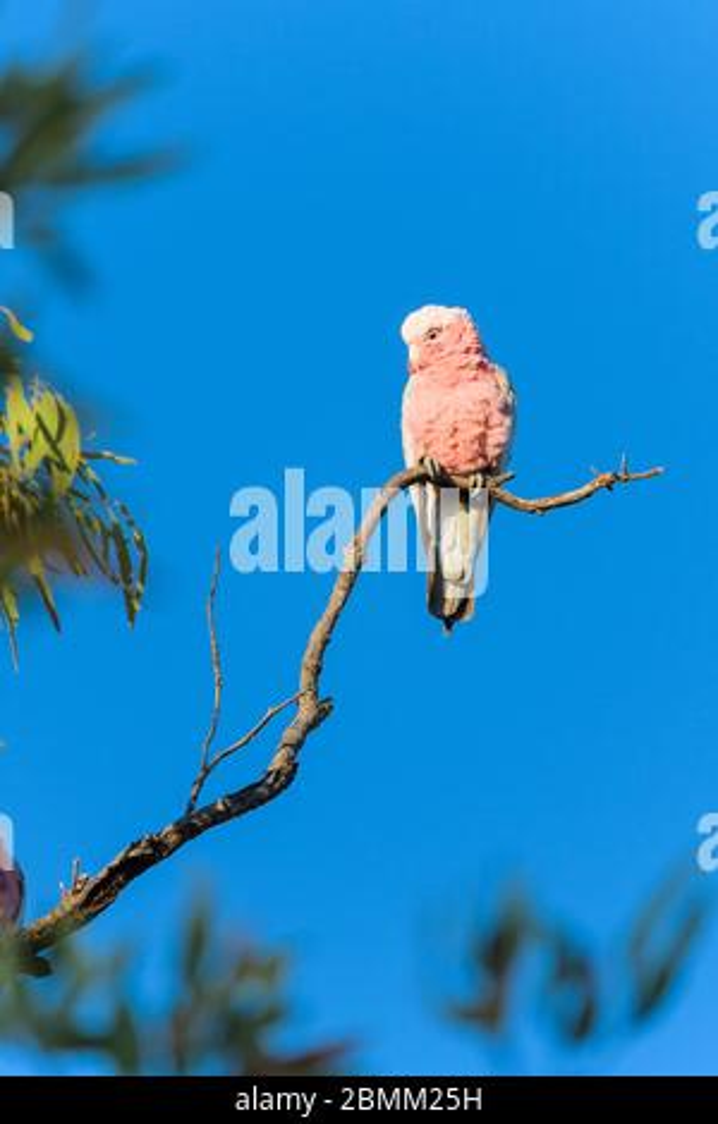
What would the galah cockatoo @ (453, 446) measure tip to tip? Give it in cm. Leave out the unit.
33

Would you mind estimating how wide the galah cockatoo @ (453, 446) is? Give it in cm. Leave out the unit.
11

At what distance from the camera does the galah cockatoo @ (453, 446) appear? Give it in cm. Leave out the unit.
258

